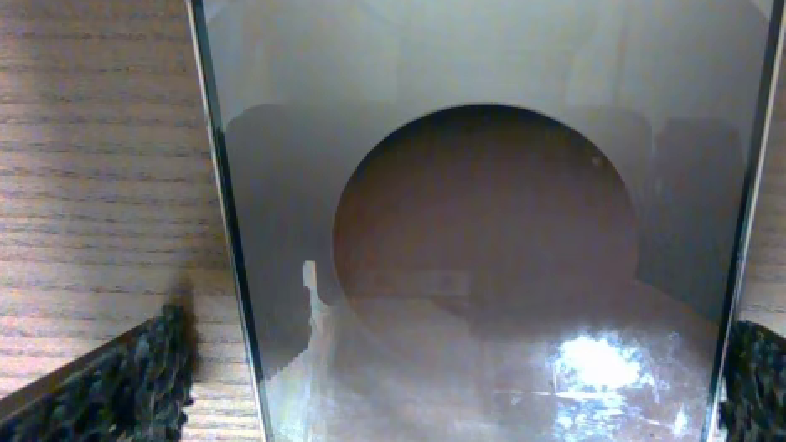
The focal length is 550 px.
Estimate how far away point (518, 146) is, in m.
0.077
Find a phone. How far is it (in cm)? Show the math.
Position in the image: (488, 35)
Edges: (215, 165), (760, 165)
Size in the image = 760 − 215 = 545 px
Actual size ≈ 7.7 cm
Distance from the camera = focal length × actual size / size in the image = 550 × 7.7 / 545 = 7.8 cm
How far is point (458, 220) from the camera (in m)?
0.080
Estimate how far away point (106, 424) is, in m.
0.075
